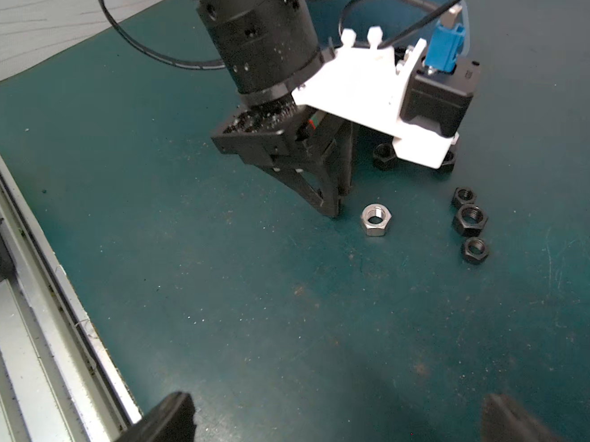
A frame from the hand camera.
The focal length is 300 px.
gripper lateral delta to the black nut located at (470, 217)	Right: 0.120 meters.
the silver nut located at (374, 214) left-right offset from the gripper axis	Right: 0.038 meters.
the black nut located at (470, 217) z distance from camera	0.262 meters.
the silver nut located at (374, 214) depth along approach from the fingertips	0.189 meters.
